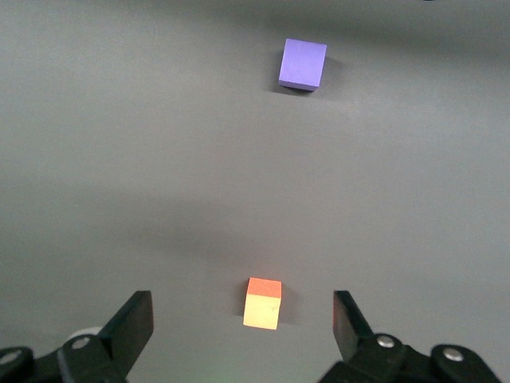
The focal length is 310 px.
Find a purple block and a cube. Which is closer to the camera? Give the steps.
Purple block: at (304, 56), depth ≈ 46.3 cm
Cube: at (264, 291), depth ≈ 55.2 cm
Compare the depths: 46.3 < 55.2
Closer: purple block
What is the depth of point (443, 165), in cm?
52.5
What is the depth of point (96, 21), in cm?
51.8
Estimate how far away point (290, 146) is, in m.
0.537
